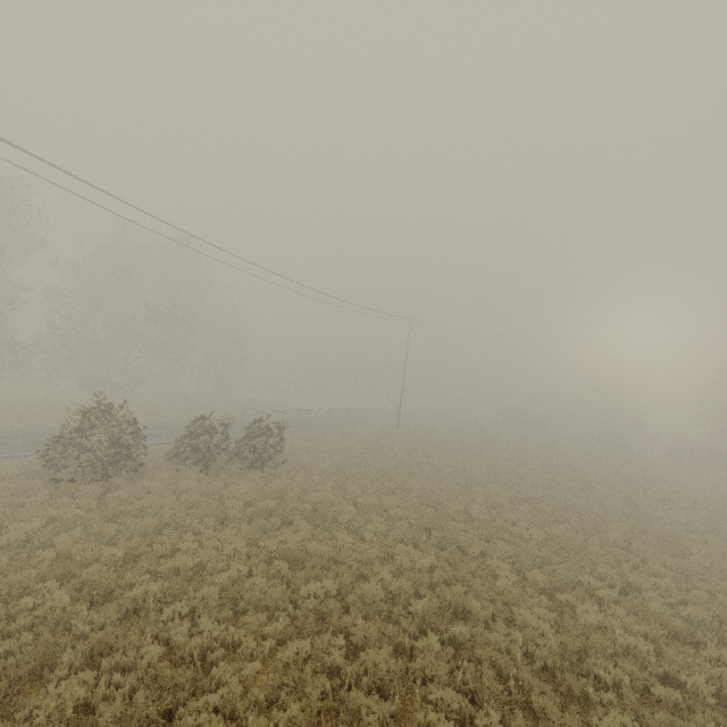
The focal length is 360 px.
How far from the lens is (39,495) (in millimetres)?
12008

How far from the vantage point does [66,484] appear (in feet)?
44.6

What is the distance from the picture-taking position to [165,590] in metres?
8.23

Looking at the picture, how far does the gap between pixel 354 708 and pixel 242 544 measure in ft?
18.3

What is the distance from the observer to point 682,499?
21375 millimetres

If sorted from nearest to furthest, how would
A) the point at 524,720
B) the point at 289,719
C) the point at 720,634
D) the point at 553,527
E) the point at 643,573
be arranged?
the point at 289,719 → the point at 524,720 → the point at 720,634 → the point at 643,573 → the point at 553,527

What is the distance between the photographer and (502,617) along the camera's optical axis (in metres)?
8.84

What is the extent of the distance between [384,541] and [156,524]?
7154mm

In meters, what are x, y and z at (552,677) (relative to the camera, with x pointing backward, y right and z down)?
(-6.96, 3.62, 6.01)

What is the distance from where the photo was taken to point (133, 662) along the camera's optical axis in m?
6.26

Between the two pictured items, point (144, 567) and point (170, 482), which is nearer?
point (144, 567)

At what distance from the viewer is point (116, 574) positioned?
862 cm

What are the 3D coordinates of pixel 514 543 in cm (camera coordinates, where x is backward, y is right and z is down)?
(-1323, 548, 655)

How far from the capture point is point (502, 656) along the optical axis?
690cm

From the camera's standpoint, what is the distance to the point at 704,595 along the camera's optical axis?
11.0 meters

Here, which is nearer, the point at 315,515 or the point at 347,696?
the point at 347,696

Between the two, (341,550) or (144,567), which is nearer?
(144,567)

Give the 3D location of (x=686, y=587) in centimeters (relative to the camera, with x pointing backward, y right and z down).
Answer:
(-1143, 1016, 705)

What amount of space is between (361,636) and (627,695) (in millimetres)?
4736

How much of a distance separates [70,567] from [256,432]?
10306 mm

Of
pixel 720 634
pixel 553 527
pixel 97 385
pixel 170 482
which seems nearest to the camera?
pixel 720 634
